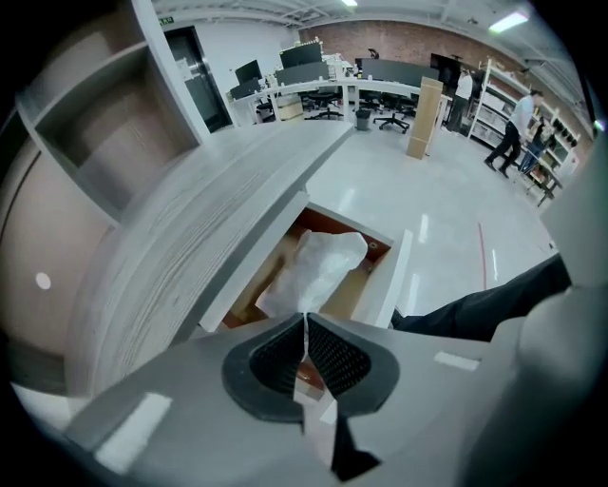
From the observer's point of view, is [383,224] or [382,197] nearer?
[383,224]

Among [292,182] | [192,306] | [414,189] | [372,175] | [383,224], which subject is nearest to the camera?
[192,306]

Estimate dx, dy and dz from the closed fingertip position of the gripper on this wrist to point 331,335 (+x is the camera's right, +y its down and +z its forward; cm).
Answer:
(0.8, 0.1, -3.5)

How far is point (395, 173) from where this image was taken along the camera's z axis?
3.744 feet

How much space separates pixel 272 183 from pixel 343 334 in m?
0.111

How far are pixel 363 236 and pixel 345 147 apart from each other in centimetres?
179.2

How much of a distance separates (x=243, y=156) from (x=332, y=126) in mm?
117

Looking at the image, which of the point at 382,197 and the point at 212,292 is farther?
the point at 382,197

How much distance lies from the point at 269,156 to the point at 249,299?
0.589 feet

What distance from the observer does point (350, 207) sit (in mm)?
1005

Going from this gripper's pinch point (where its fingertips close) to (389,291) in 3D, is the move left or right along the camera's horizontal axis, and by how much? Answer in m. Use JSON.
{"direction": "right", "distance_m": 0.069}

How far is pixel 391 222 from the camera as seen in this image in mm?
885

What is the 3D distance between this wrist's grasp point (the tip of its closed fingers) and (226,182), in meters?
0.135

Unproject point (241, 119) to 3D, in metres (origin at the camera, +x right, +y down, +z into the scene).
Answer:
(-1.398, -2.753, 2.449)

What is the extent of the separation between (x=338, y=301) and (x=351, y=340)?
13.5 centimetres

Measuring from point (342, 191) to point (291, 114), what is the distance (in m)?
2.008

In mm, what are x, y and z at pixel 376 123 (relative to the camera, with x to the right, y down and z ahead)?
(1275, -2119, 1935)

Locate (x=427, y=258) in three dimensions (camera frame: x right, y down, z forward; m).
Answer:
(0.751, 0.094, 0.711)

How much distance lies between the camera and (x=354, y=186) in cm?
111.3

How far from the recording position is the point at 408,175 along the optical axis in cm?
111.0

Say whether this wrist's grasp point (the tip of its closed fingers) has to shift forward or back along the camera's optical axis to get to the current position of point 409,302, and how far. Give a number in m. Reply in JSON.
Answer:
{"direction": "forward", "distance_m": 0.509}

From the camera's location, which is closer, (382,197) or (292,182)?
(292,182)

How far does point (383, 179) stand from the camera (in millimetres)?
1118

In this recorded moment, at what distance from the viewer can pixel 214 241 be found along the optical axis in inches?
3.15

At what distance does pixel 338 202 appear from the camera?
1.052 metres

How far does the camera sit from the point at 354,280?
0.205 meters

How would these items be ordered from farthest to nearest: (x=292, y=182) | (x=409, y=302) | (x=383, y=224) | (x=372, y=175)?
(x=372, y=175) → (x=383, y=224) → (x=409, y=302) → (x=292, y=182)
